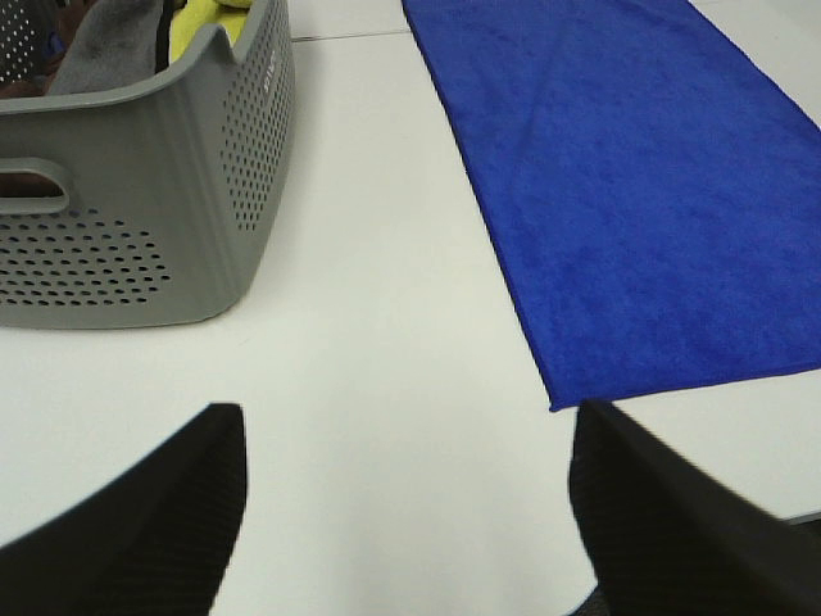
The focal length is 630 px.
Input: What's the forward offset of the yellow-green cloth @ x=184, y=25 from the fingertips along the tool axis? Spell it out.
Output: Forty centimetres
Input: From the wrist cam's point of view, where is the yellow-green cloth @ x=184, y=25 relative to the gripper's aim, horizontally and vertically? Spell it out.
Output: Sixteen centimetres left, eight centimetres up
